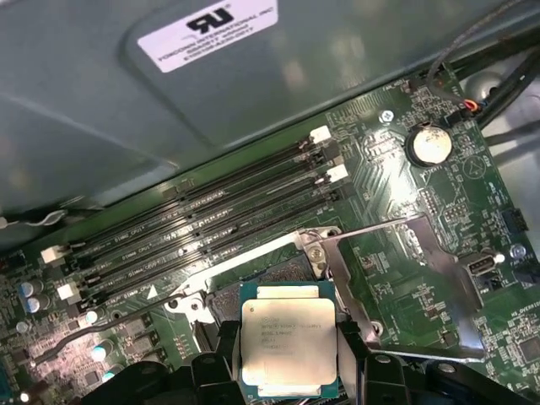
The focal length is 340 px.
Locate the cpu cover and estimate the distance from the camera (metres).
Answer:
(397, 283), 0.179 metres

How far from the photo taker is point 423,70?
0.176 metres

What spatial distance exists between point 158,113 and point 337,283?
118 millimetres

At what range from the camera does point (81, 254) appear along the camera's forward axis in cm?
17.6

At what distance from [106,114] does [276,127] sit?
10.2cm

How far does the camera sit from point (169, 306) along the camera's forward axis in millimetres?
181

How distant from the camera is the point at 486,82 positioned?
0.193m

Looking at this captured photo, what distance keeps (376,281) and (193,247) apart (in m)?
0.100

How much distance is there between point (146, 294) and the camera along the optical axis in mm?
182

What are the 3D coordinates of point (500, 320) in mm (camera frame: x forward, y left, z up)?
(178, -125, -61)

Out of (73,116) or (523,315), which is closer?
(73,116)

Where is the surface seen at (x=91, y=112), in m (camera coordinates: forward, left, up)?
(0.084, 0.044, 0.024)

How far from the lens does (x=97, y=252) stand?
179 mm

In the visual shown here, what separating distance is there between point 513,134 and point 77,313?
258 mm

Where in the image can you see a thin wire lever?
[71,338]

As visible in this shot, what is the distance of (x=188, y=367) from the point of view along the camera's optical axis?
113 mm

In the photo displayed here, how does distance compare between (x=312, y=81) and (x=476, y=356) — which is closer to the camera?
(x=312, y=81)

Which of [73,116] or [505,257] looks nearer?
[73,116]

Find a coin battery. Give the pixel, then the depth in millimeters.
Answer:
[429,143], 173 millimeters

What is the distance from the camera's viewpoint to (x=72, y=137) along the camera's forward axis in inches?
3.70
